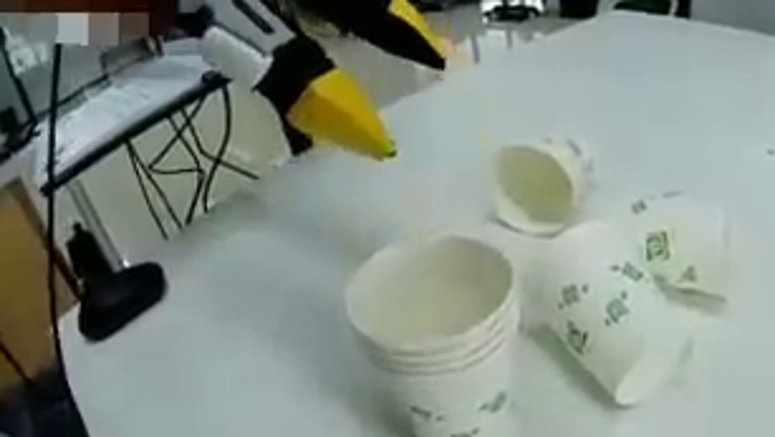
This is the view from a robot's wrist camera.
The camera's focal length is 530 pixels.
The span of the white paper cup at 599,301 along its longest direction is 3.9 inches.
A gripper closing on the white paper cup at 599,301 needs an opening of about 2.3 inches.
